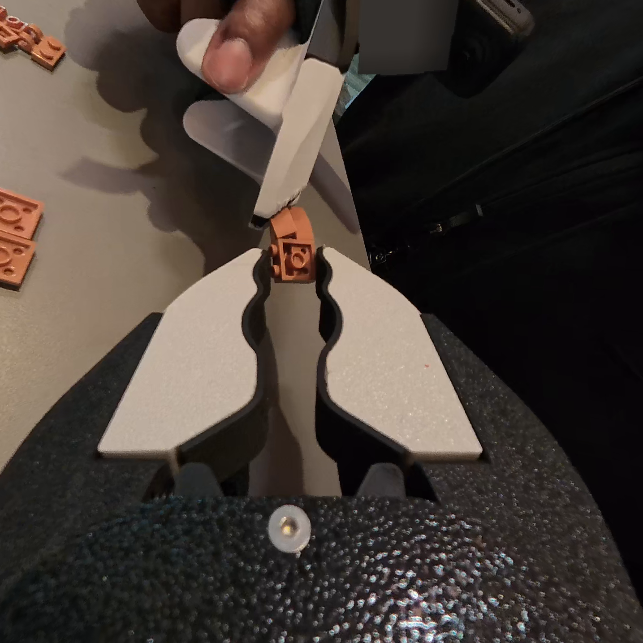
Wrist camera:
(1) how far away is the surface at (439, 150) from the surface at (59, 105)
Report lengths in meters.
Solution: 0.226 meters
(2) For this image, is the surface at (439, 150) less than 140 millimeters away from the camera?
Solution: nope
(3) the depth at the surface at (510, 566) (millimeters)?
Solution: 51 millimeters
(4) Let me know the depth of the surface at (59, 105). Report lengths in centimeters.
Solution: 13.6 centimeters
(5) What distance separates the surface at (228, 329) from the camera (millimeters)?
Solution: 88 millimeters
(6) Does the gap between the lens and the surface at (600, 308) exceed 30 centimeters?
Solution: nope
